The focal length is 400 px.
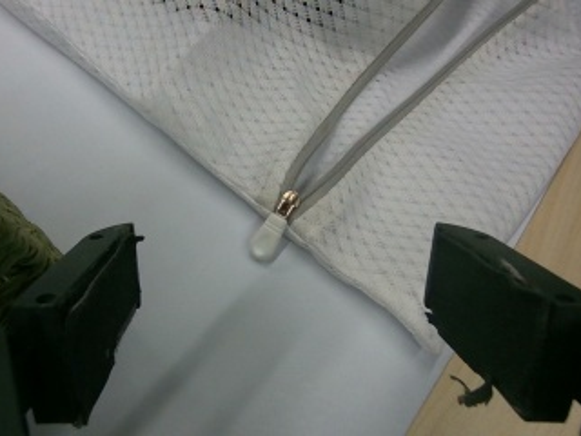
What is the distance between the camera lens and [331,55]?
0.719 ft

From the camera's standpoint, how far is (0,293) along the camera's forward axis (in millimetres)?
96

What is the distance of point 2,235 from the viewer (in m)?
0.085

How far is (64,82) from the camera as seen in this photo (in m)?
0.201

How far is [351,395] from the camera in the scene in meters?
0.148

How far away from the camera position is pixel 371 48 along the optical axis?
8.86 inches

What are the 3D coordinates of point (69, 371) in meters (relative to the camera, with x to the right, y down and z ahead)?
(-0.036, 0.025, 0.061)

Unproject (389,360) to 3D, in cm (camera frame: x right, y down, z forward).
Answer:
(3.8, 5.5, 15.6)

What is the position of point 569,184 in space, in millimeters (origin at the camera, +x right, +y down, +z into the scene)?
(146, -18, 221)

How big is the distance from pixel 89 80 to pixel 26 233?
13.9 cm

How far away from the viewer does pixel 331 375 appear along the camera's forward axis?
0.494 feet

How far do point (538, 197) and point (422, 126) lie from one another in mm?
61

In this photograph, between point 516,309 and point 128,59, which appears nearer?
point 516,309

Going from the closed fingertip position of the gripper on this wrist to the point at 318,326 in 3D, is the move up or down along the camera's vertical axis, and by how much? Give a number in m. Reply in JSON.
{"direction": "down", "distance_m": 0.035}

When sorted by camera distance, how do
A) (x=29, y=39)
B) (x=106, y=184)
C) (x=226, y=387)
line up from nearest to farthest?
(x=226, y=387) → (x=106, y=184) → (x=29, y=39)

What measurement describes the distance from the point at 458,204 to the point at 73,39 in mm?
219

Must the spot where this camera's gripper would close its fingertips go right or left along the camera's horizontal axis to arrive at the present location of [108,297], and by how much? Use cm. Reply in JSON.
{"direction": "left", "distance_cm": 3.5}

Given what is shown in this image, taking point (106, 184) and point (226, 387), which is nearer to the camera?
point (226, 387)

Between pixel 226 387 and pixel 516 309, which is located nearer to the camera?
pixel 516 309

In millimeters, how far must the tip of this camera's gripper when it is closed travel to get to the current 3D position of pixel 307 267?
57

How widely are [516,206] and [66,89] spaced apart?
0.748 feet

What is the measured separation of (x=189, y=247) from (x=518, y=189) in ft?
0.485

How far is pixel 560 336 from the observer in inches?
2.68

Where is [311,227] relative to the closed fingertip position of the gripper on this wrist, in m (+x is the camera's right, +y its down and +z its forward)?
(0.010, -0.003, 0.057)

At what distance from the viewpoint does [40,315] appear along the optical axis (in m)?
0.058

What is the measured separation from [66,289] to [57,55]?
202mm

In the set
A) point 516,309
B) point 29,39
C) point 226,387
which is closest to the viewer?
point 516,309
